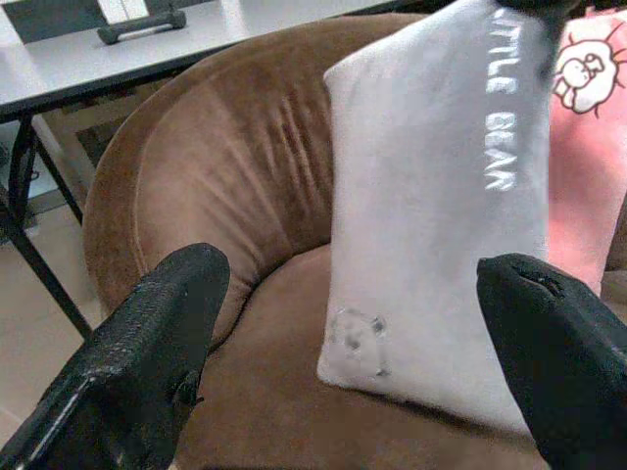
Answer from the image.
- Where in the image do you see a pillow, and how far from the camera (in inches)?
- (x=431, y=215), 15 inches
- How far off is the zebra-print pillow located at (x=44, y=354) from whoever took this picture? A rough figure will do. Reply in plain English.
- I can't find the zebra-print pillow in this picture.
